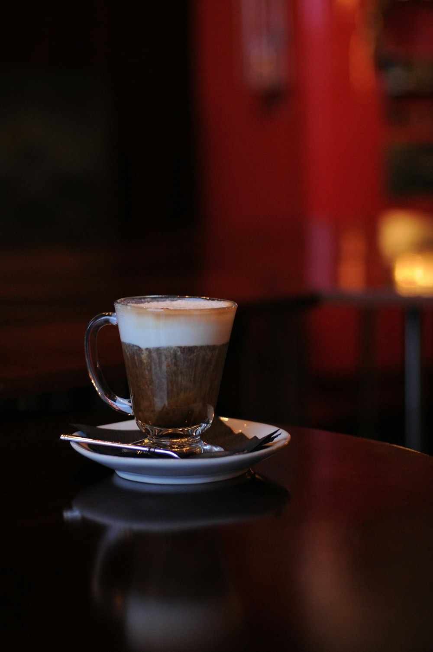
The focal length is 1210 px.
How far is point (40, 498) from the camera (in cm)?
75.9
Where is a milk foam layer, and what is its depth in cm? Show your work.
Location: (175, 322)
Edges: (118, 322), (233, 319)
Span in the image = √((233 - 118)² + (322 - 319)²) = 115 px
True span ≈ 7.6 cm
Distance = focal length × true span / span in the image = 1210 × 7.6 / 115 = 80.0 cm
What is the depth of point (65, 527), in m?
0.710
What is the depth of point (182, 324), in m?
0.792
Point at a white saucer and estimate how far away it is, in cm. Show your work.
Location: (188, 466)
Edges: (78, 452), (287, 442)
Span in the image = √((287 - 78)² + (452 - 442)²) = 209 px
True span ≈ 13.2 cm
Distance = focal length × true span / span in the image = 1210 × 13.2 / 209 = 76.4 cm
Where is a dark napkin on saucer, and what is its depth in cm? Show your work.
Location: (209, 437)
Edges: (72, 425), (272, 439)
Span in the image = √((272 - 72)² + (439 - 425)²) = 200 px
True span ≈ 13.6 cm
Distance = focal length × true span / span in the image = 1210 × 13.6 / 200 = 82.3 cm
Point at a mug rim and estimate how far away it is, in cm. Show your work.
Location: (176, 296)
Edges: (115, 301), (237, 305)
Span in the image = √((237 - 115)² + (305 - 301)²) = 122 px
True span ≈ 8.3 cm
Distance = focal length × true span / span in the image = 1210 × 8.3 / 122 = 82.3 cm
